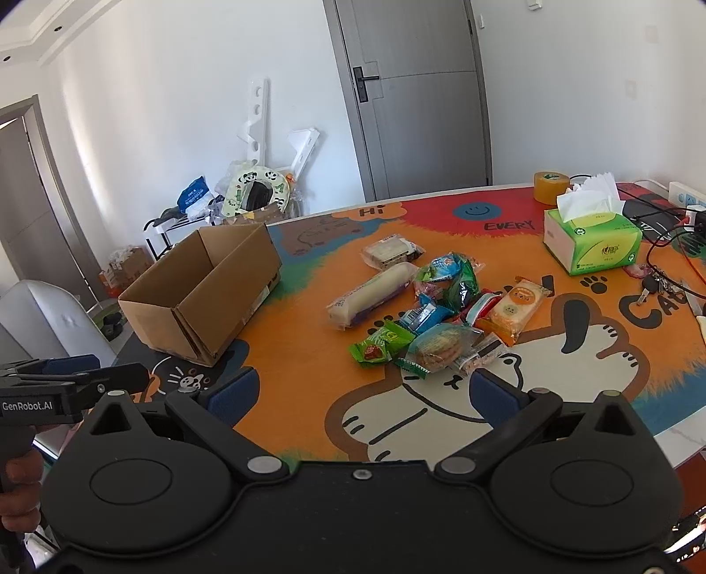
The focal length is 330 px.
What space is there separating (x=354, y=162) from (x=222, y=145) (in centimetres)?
90.1

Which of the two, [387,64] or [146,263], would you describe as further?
[146,263]

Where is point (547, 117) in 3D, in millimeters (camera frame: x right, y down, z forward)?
(783, -731, 1090)

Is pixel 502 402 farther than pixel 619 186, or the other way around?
pixel 619 186

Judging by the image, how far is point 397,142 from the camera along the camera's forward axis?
6.325 ft

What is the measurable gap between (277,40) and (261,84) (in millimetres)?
309

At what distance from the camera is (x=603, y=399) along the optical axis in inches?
2.82

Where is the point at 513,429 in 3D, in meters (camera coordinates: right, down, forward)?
(0.036, 0.033, 0.068)

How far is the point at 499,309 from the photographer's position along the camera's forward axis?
33.8 centimetres

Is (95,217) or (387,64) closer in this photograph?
(387,64)

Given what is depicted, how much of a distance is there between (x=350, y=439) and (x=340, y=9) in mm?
2143

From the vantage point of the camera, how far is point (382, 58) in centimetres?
162.1

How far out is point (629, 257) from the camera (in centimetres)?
36.4

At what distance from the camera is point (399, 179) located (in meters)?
2.072

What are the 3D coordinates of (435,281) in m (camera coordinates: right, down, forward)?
(0.089, -0.013, 0.396)

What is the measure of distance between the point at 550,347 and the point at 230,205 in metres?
1.862

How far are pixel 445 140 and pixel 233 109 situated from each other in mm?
1381

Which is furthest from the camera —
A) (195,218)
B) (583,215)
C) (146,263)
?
(146,263)

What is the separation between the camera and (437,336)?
0.314 meters

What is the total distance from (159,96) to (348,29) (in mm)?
1330

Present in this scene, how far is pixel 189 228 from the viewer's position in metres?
2.096

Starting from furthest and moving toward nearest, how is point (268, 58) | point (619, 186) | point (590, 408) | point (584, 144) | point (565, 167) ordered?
point (268, 58) > point (565, 167) > point (584, 144) > point (619, 186) > point (590, 408)

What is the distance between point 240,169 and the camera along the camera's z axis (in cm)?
167.9
